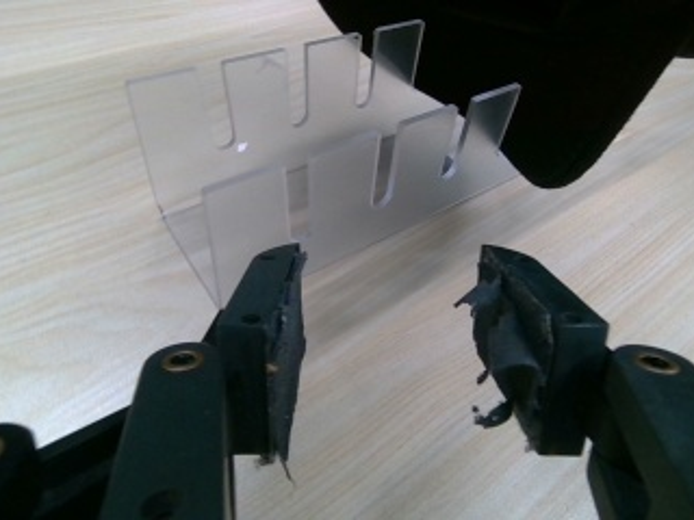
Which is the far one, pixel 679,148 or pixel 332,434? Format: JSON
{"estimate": "pixel 679,148"}
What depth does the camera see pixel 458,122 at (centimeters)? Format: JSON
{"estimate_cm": 20.3}
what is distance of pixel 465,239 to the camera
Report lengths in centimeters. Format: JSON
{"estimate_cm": 23.5}
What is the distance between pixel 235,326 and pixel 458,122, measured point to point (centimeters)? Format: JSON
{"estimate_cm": 16.2}
